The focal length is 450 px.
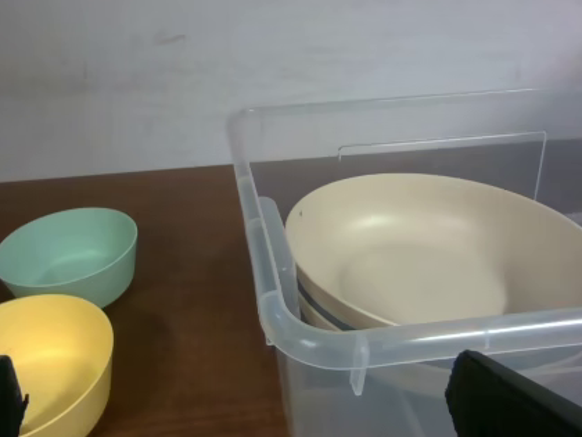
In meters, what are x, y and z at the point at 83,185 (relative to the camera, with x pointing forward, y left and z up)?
(0.567, 0.274, 0.044)

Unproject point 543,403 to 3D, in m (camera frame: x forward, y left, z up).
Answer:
(0.075, -0.039, -0.029)

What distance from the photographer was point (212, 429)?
0.268m

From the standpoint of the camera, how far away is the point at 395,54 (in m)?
0.590

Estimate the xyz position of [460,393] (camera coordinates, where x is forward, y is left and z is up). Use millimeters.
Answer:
(96, -34, -36)

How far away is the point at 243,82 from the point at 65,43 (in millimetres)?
220

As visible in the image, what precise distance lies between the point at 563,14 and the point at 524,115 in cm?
28.5

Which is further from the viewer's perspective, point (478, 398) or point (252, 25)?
point (252, 25)

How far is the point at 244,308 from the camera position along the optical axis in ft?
1.195

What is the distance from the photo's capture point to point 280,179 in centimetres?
40.8

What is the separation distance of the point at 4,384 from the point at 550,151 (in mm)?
472

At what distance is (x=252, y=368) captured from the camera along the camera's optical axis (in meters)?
0.311

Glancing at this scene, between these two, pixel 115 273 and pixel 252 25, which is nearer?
pixel 115 273

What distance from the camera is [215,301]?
37.0cm

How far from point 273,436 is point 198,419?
47 millimetres

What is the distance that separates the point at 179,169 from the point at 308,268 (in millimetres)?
332

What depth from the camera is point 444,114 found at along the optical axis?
0.404 metres

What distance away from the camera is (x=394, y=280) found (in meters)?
0.364

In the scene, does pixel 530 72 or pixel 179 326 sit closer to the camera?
pixel 179 326

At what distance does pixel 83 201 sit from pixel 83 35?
0.200 metres

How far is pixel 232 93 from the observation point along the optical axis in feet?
1.888

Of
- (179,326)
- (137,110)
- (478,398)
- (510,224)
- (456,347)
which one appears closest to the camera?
(478,398)

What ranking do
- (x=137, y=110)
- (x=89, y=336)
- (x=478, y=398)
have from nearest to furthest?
(x=478, y=398), (x=89, y=336), (x=137, y=110)
